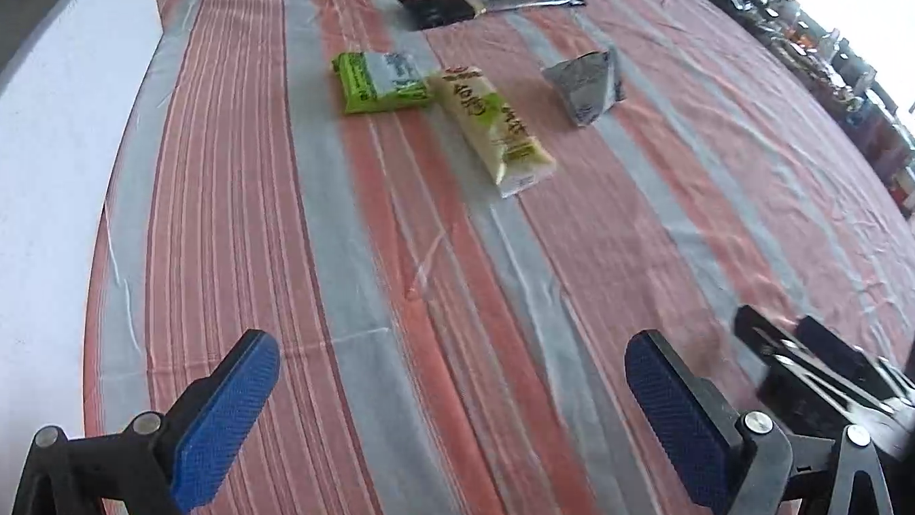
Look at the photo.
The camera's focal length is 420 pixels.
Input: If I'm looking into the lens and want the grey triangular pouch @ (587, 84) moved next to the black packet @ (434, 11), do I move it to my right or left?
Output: right
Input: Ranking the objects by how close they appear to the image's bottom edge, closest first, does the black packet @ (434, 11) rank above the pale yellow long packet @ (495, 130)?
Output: no
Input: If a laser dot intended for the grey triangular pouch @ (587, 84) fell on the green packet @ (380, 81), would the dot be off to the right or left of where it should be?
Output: left
